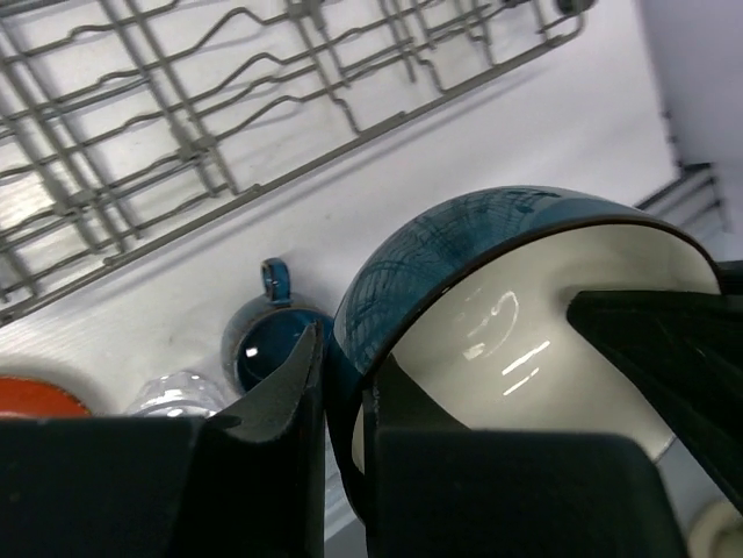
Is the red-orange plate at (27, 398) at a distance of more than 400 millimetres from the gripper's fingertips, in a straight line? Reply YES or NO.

NO.

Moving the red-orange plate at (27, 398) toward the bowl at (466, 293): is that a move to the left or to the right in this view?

right

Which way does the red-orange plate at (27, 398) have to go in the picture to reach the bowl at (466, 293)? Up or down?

up

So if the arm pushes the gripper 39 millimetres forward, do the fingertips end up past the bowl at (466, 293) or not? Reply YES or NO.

YES.

